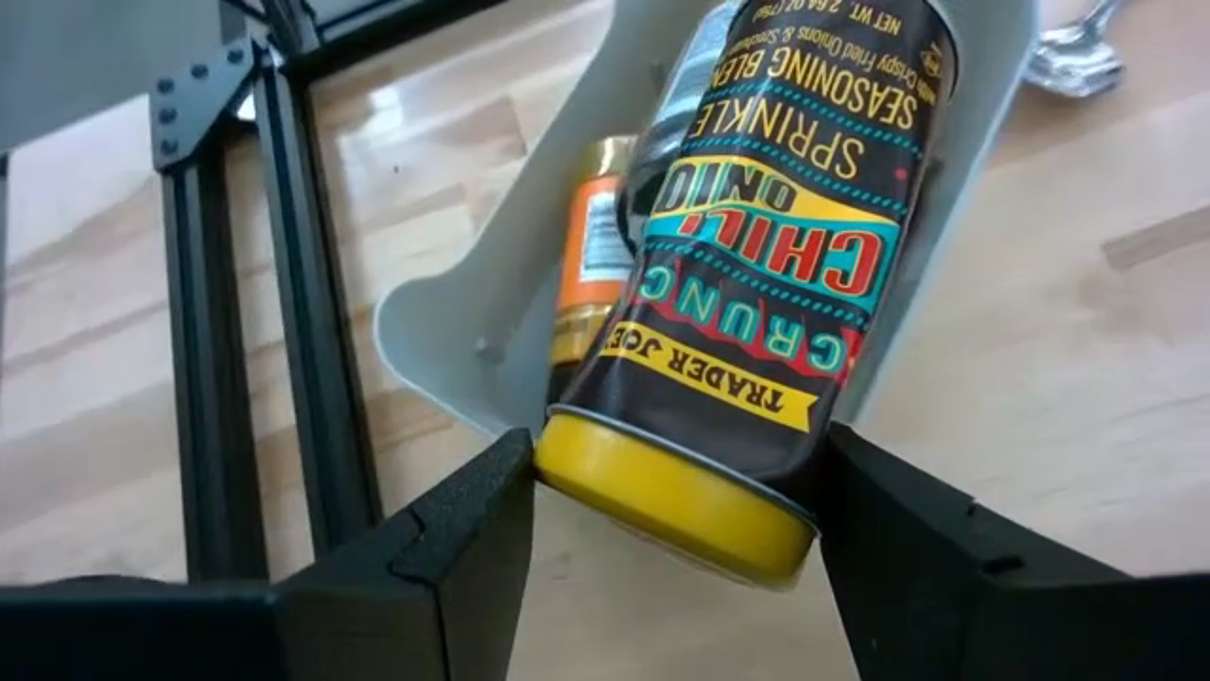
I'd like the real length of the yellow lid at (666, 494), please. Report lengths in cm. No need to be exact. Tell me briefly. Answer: A ruler laid along the yellow lid at (666, 494) would read about 4 centimeters.
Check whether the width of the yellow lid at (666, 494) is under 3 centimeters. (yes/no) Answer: yes
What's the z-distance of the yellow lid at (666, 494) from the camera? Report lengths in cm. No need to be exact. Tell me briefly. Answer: The distance from the camera to the yellow lid at (666, 494) is 9 centimeters.
